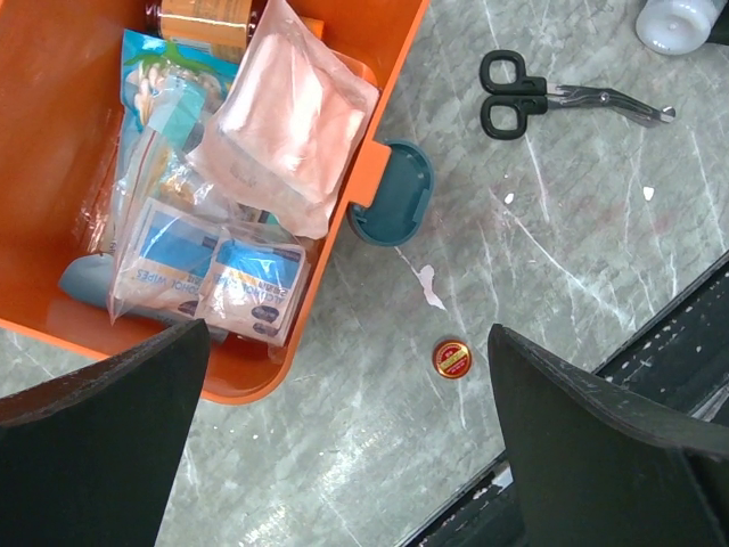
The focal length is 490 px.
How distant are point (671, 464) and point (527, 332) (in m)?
0.293

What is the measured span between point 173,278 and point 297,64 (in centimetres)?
13.2

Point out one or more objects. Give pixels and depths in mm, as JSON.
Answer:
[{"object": "white scrap", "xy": [428, 285], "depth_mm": 334}]

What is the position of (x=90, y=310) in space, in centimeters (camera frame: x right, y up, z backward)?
(-13.5, -1.8, -24.2)

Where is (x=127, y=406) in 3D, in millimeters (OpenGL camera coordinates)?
(-48, -27, -100)

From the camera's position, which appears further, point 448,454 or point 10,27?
point 448,454

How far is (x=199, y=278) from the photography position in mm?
255

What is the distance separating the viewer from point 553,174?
1.137 feet

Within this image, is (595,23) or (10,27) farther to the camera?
(595,23)

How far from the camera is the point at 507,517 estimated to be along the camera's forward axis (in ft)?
1.101

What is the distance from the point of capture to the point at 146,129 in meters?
0.246

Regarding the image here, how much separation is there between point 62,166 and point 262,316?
5.38 inches

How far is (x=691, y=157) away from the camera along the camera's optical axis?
1.181 ft

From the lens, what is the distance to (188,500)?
313 millimetres

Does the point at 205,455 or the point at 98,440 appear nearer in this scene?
the point at 98,440

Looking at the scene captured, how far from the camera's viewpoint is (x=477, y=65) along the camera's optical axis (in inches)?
13.46

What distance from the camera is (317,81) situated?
27.2cm

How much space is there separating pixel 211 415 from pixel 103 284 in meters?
0.111
